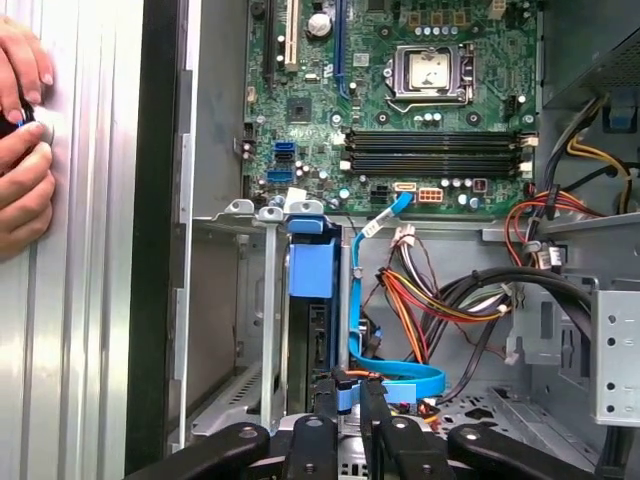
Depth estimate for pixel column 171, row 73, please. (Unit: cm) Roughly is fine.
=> About 19 centimeters.
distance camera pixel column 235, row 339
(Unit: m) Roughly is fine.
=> About 0.35 meters.
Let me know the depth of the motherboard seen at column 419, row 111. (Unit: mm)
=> About 335 millimeters.
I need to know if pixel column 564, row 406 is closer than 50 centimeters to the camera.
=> Yes.
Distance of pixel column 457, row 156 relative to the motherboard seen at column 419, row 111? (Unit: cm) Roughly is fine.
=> About 5 centimeters.
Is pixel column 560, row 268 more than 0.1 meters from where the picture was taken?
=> Yes.
